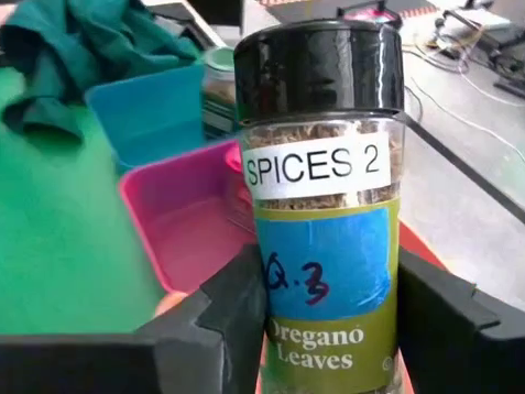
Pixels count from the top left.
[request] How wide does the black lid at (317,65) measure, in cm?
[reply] Approximately 1.9 cm.
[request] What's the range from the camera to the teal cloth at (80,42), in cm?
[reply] Estimated at 42.9 cm.
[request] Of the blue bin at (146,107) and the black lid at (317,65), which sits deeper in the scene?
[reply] Probably the blue bin.
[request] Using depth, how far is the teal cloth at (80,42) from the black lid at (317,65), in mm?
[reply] 470 mm
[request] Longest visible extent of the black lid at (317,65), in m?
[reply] 0.040 m.
